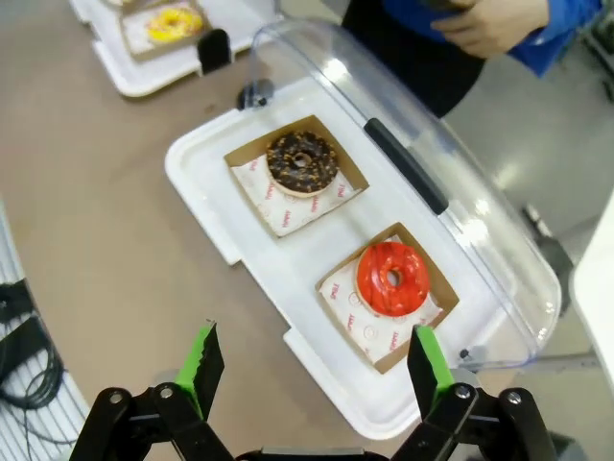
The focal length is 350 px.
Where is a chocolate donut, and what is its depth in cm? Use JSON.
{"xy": [301, 160], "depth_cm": 45.1}
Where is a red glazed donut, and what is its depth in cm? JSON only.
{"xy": [393, 300], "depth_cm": 38.9}
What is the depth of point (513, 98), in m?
1.953
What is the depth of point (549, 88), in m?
2.116
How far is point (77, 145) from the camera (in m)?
0.423
